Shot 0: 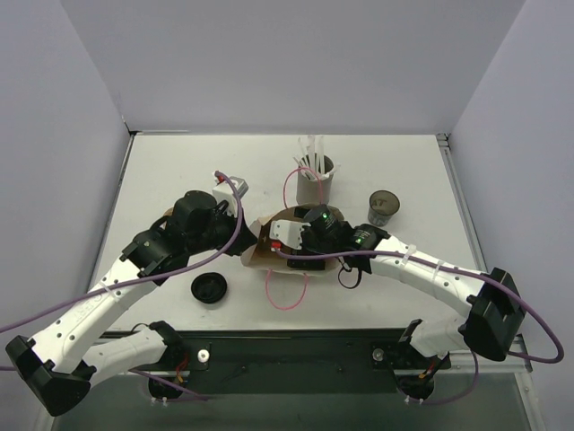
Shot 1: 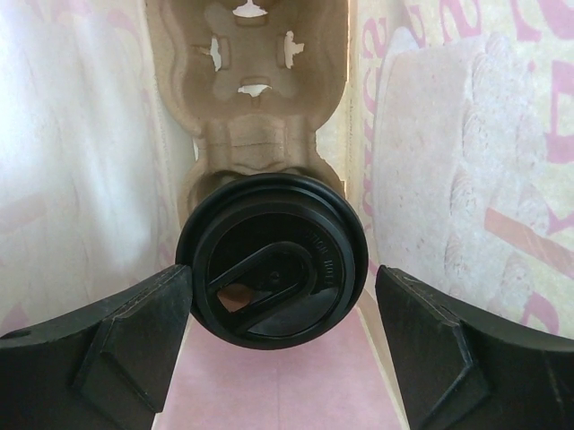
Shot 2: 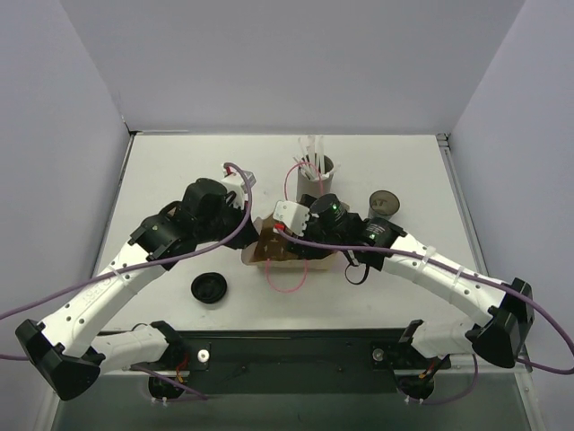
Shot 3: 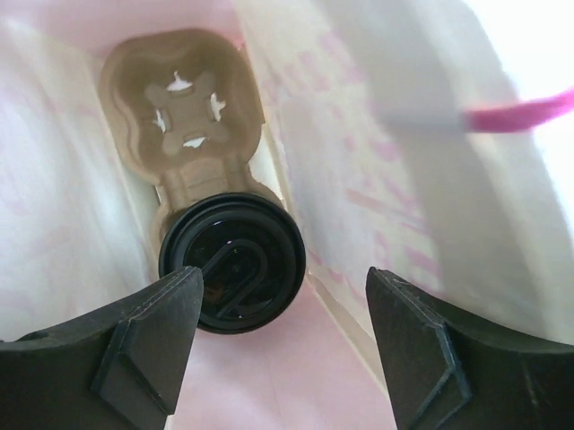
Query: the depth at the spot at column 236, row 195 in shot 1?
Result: About 138 mm
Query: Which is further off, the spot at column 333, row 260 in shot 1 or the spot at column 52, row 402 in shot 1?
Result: The spot at column 333, row 260 in shot 1
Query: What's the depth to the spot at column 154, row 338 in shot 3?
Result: About 95 mm
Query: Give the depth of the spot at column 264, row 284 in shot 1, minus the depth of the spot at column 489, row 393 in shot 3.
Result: 84 mm
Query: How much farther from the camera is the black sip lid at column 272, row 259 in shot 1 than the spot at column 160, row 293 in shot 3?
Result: 36 mm
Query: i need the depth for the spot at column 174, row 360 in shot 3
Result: About 112 mm
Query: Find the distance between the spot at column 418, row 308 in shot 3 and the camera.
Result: About 93 mm
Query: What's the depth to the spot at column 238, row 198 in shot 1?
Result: About 138 mm
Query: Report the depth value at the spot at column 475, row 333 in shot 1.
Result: About 74 mm
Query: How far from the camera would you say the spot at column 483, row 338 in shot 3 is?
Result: About 69 mm
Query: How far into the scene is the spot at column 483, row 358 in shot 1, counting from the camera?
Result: About 70 mm
